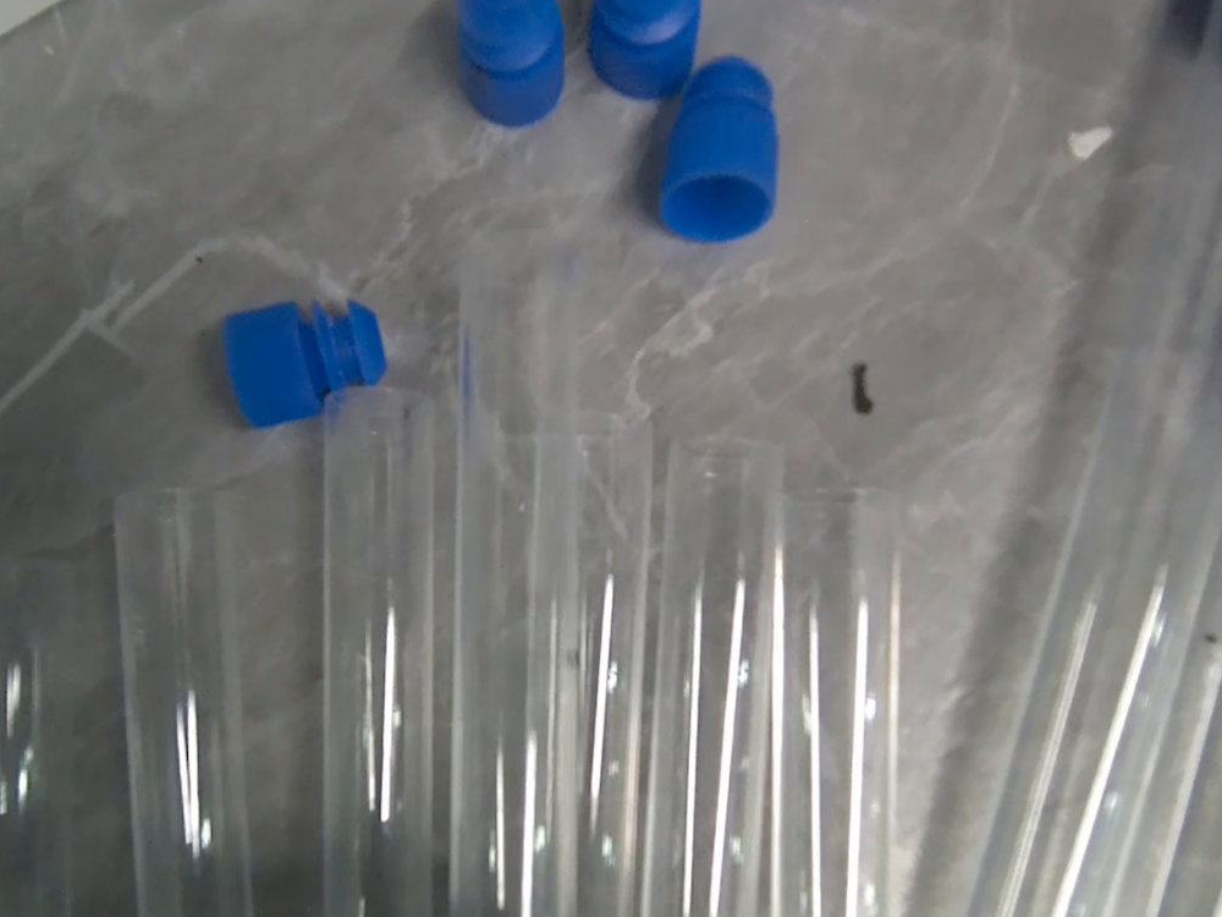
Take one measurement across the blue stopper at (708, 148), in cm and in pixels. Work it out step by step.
True size ≈ 1.5 cm
Opposite edges: (669, 143), (778, 158)
Apparent size = √((778 - 669)² + (158 - 143)²) = 110 px
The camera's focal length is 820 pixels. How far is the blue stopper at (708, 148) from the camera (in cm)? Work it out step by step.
Depth = focal length × true size / apparent size = 820 × 1.5 / 110 = 11.2 cm
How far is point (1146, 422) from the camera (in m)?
0.114
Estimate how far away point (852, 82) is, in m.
0.121
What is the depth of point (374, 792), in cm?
11.9
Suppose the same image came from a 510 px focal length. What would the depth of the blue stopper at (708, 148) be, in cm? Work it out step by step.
Depth = focal length × true size / apparent size = 510 × 1.5 / 110 = 7.0 cm
